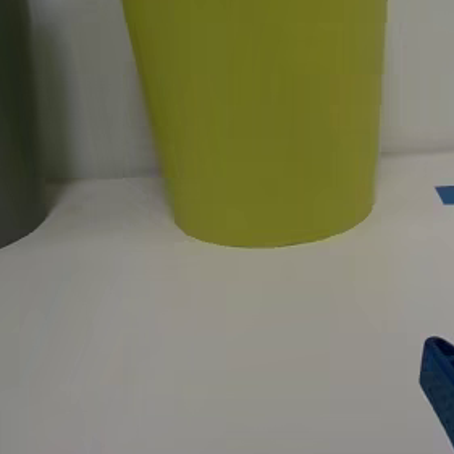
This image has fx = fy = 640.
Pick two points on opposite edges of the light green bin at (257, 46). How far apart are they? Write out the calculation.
Real size ≈ 16.6 cm
Opposite edges: (143, 83), (384, 43)
Size in pixels = √((384 − 143)² + (83 − 43)²) = 244 px
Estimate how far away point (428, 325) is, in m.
0.33
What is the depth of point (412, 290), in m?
0.36
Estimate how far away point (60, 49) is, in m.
0.58
